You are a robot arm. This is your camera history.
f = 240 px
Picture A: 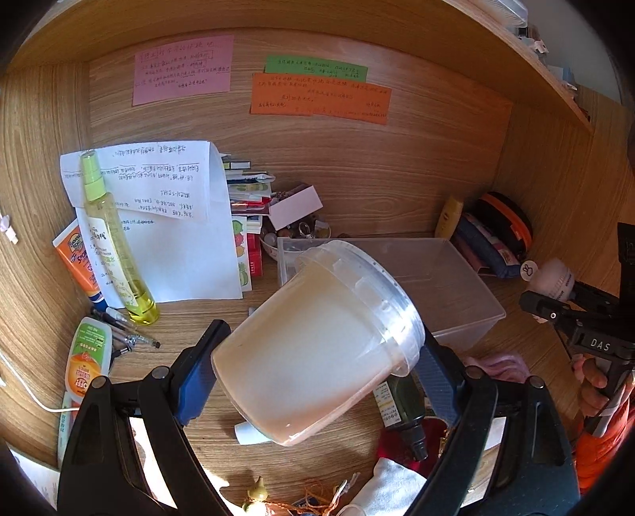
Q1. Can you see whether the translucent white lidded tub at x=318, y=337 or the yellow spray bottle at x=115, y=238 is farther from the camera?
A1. The yellow spray bottle

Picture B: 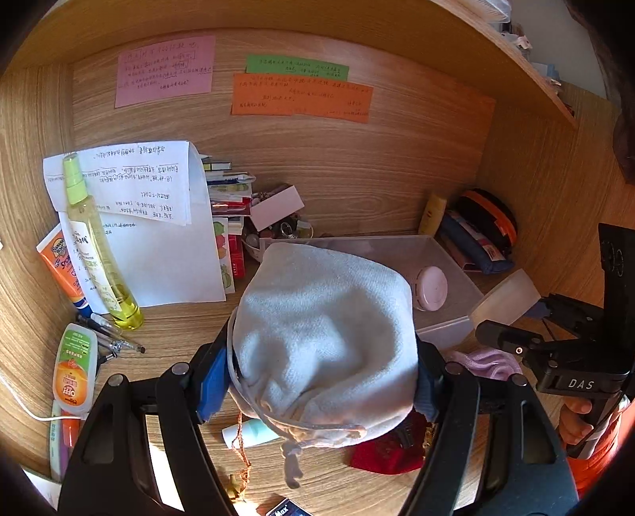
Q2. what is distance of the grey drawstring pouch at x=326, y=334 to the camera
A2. 89 millimetres

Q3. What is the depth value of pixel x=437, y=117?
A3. 362 millimetres

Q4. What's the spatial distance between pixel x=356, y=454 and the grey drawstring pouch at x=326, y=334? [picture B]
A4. 170 millimetres

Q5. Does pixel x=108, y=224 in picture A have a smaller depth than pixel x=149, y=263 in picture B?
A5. Yes

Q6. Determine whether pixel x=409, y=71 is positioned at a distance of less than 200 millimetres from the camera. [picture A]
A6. No

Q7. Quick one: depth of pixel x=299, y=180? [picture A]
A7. 368 millimetres

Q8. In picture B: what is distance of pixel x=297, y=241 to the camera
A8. 299 millimetres

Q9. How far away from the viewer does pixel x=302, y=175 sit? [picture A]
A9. 364 millimetres

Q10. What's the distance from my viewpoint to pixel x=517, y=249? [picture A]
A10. 355 millimetres

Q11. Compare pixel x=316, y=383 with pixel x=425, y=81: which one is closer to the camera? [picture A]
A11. Pixel x=316, y=383

